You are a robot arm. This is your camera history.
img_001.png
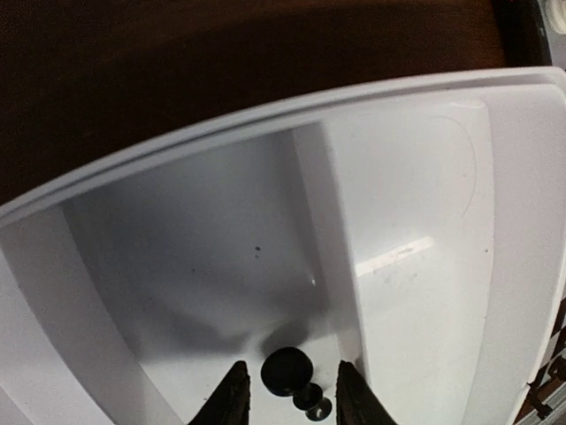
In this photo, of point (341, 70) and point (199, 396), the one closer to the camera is point (341, 70).
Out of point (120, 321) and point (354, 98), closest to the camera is point (354, 98).
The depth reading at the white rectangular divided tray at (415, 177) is 9.4 centimeters.
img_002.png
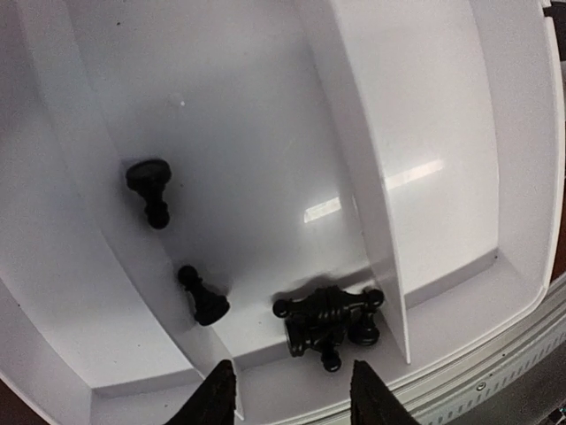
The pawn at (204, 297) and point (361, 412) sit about 7.4 centimeters from each other.
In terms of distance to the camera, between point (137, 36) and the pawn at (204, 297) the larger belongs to the pawn at (204, 297).
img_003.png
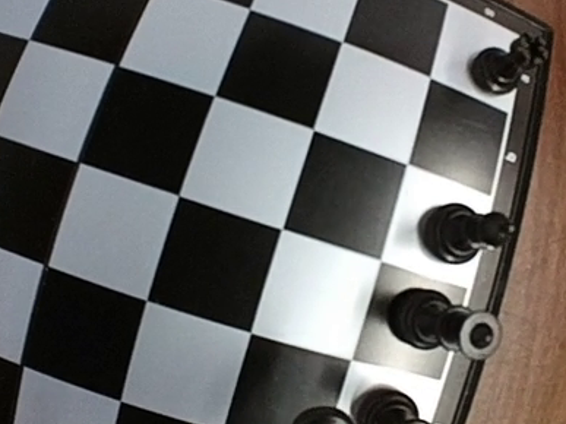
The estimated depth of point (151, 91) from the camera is 14.2 centimeters.
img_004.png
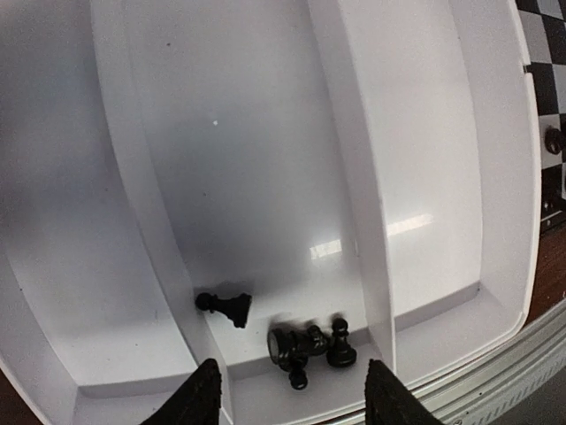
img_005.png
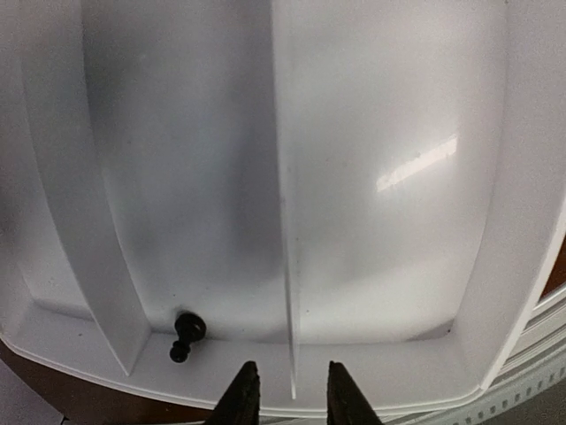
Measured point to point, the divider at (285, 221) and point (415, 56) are 7.4 centimeters apart.
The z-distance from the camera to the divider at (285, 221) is 10.9 centimeters.
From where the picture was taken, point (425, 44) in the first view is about 8.4 centimeters away.
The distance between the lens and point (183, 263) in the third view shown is 13.9 centimeters.
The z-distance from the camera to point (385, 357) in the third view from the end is 14.4 centimeters.
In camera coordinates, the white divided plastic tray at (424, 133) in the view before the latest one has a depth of 12.7 centimeters.
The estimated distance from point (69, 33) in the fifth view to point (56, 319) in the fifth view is 16.3 centimeters.
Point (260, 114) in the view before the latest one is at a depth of 11.4 centimeters.
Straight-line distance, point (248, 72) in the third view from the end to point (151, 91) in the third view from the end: 3.0 centimeters.
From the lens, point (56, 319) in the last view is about 14.2 centimeters away.
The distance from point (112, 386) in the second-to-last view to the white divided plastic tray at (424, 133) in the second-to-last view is 21.7 centimeters.
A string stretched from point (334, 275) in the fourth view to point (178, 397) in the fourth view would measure 9.0 centimeters.
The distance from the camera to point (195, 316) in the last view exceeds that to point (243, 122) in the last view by 4.0 centimeters.
